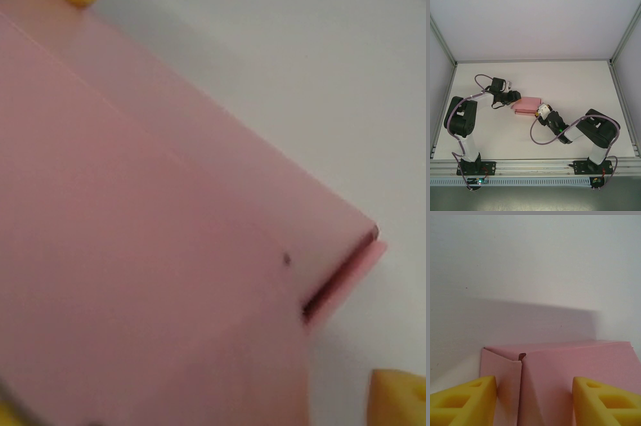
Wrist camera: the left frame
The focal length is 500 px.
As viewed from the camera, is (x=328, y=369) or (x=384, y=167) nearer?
(x=328, y=369)

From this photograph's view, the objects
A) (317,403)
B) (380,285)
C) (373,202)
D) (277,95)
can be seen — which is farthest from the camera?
(277,95)

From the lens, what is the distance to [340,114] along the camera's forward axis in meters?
0.264

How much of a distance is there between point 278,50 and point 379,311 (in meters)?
0.174

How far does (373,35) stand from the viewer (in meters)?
0.345

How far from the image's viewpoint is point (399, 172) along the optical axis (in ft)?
0.802

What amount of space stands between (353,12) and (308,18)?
0.053 meters

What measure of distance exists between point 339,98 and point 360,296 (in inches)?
5.23

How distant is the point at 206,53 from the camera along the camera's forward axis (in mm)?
271

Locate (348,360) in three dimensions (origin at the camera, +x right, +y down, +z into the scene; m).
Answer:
(0.045, 0.049, 0.166)

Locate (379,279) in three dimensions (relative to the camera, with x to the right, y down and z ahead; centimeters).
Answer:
(6.5, 2.6, 19.3)

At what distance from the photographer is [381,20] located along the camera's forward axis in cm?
36.9

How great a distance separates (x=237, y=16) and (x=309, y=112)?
9.4 cm

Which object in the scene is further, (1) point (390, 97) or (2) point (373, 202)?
(1) point (390, 97)

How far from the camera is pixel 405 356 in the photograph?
17.2 cm

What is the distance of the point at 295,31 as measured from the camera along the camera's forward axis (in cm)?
31.8

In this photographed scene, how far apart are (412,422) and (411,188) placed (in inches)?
7.23

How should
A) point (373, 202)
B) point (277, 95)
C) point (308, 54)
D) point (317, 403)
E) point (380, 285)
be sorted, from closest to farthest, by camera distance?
point (317, 403)
point (380, 285)
point (373, 202)
point (277, 95)
point (308, 54)

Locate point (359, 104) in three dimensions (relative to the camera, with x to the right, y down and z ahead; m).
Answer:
(0.083, -0.061, 0.277)

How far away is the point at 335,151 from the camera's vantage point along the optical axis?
0.241m

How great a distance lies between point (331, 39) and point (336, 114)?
8.7cm

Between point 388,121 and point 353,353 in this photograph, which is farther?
point 388,121

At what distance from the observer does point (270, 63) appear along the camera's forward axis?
28.2 centimetres
